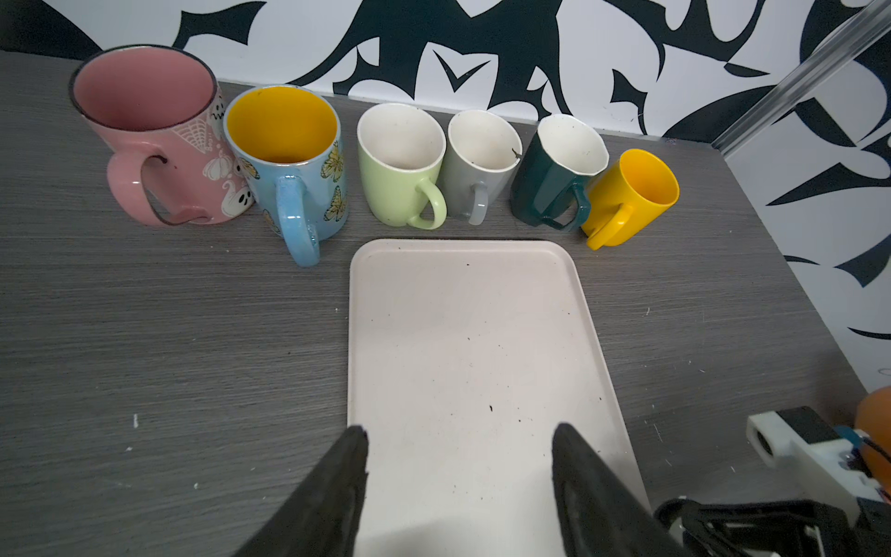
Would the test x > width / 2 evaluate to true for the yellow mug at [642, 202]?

yes

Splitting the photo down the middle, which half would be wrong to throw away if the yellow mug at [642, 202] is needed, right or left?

right

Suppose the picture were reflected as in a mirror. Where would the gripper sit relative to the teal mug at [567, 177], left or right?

right

